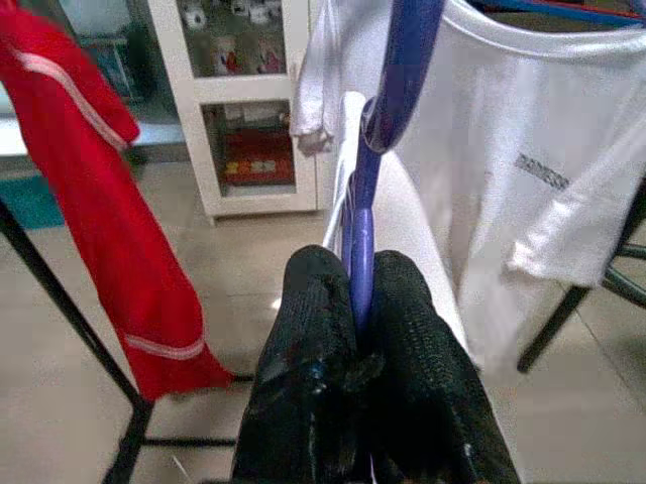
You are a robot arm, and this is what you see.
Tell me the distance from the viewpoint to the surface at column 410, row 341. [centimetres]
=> 6.4
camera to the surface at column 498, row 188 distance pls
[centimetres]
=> 43.2
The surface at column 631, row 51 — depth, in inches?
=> 12.1
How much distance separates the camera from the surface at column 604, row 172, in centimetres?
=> 37.4
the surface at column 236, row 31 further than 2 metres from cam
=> No.
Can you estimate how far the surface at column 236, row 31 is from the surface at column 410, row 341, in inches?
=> 44.1
